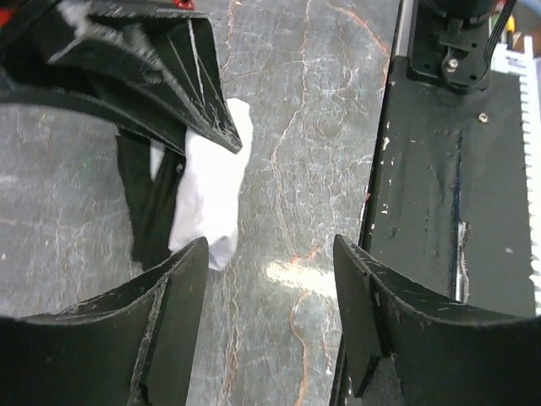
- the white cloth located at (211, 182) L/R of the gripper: Left.
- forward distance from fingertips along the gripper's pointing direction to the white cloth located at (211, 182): 0.04 m.
